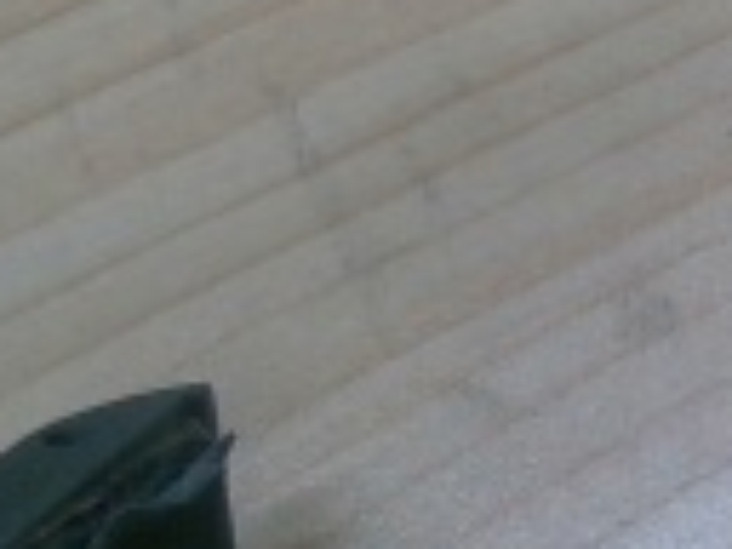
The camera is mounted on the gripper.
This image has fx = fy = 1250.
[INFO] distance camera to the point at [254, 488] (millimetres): 111
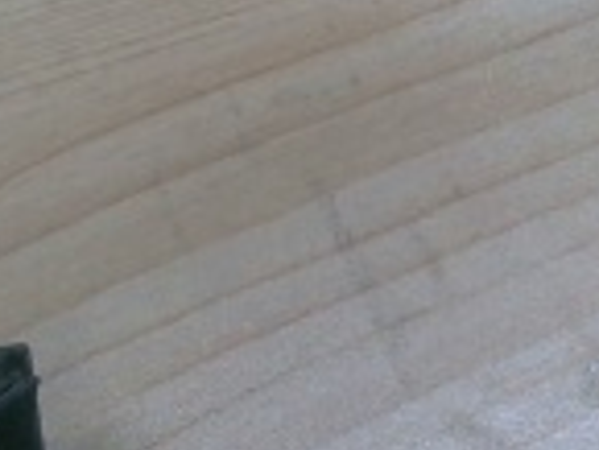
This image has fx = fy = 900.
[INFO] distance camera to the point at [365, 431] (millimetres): 100
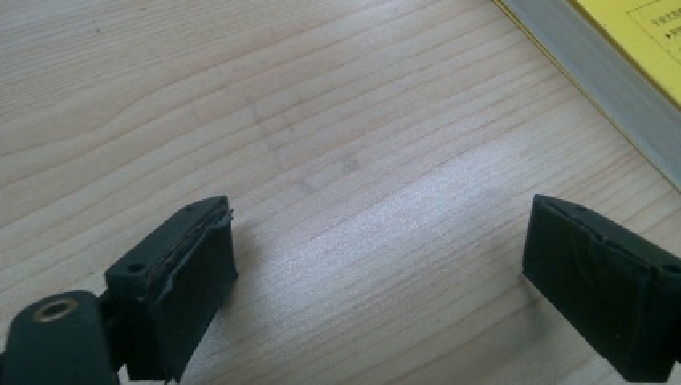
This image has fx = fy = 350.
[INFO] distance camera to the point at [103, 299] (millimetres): 61
